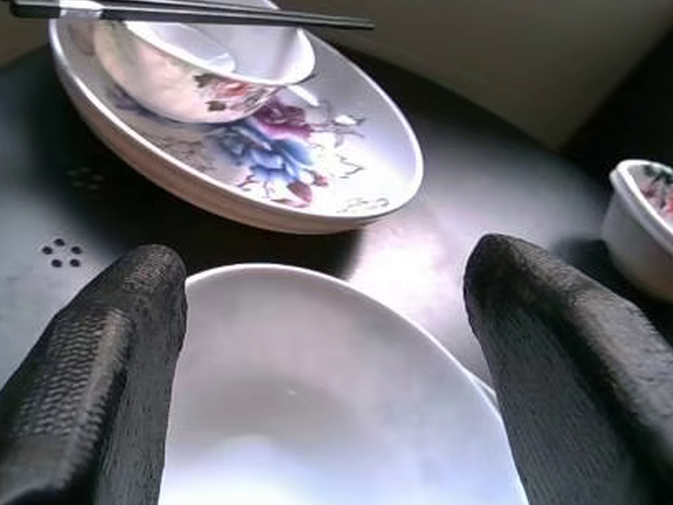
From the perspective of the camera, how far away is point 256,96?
32.2 centimetres

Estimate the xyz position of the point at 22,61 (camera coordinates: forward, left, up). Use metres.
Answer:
(0.328, 0.164, 0.099)

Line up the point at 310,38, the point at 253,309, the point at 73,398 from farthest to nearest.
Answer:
the point at 310,38 > the point at 253,309 > the point at 73,398

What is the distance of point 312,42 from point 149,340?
37.5 cm

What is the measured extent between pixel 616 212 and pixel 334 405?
34.4 centimetres

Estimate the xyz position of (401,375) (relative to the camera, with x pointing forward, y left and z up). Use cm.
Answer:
(24.5, -2.3, -4.4)

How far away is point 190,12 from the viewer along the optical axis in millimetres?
311

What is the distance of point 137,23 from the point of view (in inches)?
11.37

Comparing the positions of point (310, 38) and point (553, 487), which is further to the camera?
point (310, 38)

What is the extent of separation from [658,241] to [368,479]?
32.7 centimetres

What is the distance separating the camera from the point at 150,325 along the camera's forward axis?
0.074 metres

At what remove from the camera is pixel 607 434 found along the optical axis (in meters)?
0.065

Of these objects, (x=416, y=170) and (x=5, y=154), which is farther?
(x=416, y=170)

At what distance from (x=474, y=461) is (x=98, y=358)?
18.8 centimetres

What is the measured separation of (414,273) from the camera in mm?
367

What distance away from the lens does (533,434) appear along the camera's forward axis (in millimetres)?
82

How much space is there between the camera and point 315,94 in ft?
1.399
